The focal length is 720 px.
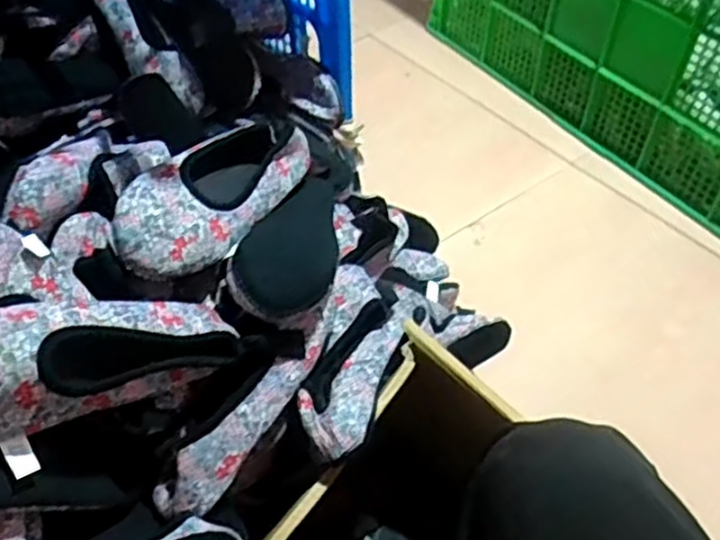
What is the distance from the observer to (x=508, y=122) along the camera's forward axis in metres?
1.509

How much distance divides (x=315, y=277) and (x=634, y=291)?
2.305 feet

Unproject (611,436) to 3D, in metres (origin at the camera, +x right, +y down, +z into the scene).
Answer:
(0.163, 0.108, 0.476)

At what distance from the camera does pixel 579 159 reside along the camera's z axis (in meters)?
1.419

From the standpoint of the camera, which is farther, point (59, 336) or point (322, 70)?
point (322, 70)

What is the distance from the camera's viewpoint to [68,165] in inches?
25.87

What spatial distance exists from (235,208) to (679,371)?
27.96 inches

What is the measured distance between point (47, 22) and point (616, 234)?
96.7cm

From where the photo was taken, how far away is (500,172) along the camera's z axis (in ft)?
4.622

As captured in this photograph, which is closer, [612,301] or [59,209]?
[59,209]

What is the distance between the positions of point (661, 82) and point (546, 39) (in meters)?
0.279

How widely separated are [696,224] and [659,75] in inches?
10.80

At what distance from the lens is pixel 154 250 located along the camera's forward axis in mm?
635

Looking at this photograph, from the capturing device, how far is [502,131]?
148.0 centimetres

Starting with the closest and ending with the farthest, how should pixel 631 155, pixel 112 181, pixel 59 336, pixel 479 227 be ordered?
pixel 59 336 → pixel 112 181 → pixel 479 227 → pixel 631 155

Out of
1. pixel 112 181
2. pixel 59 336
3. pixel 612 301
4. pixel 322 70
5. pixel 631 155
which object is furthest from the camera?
pixel 631 155

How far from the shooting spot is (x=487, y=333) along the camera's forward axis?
0.885 metres

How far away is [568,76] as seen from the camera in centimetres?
149.1

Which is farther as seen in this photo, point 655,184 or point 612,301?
point 655,184

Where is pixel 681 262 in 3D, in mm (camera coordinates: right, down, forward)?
(526, -13, 1208)

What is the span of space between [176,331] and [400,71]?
1.191m

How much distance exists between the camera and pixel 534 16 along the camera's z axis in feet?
4.968

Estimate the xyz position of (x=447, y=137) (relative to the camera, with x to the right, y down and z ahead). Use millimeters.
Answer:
(176, -267, 1463)
